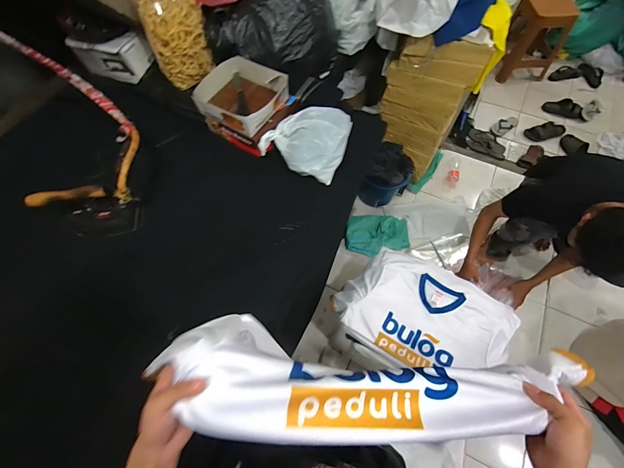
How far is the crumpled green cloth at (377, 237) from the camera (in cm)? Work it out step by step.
Edge pixels: (344, 237), (408, 234)
Physical size ≈ 35.3 cm
Size in the image = √((408 − 344)² + (237 − 234)²) = 64 px
Focal length ≈ 300 px
Depth = focal length × physical size / size in the image = 300 × 35.3 / 64 = 165.5 cm
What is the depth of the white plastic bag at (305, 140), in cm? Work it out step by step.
Edge pixels: (260, 139), (333, 175)
Physical size ≈ 23.3 cm
Size in the image = √((333 − 260)² + (175 − 139)²) = 81 px
Depth = focal length × physical size / size in the image = 300 × 23.3 / 81 = 86.3 cm
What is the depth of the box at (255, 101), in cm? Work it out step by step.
Edge pixels: (205, 76), (281, 121)
Physical size ≈ 26.2 cm
Size in the image = √((281 − 205)² + (121 − 76)²) = 88 px
Depth = focal length × physical size / size in the image = 300 × 26.2 / 88 = 89.3 cm
